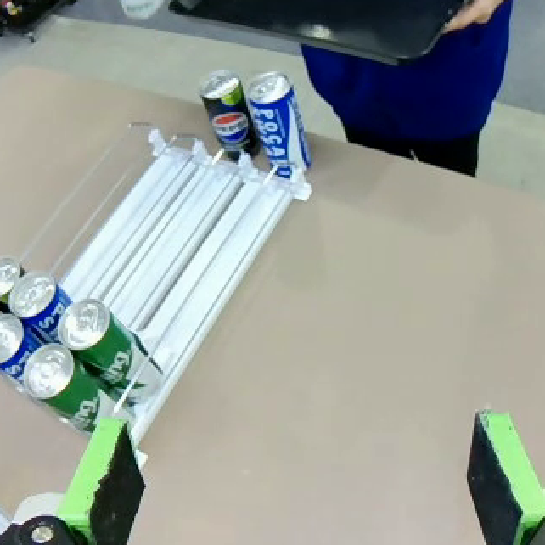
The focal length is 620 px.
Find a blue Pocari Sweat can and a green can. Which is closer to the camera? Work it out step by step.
Blue Pocari Sweat can: pixel (270, 92), depth ~ 67.5 cm
Green can: pixel (111, 350), depth ~ 53.1 cm
Depths: 53.1 < 67.5
Answer: green can
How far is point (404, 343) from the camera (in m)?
0.62
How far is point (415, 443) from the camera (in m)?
0.55
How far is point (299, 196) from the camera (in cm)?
74.3
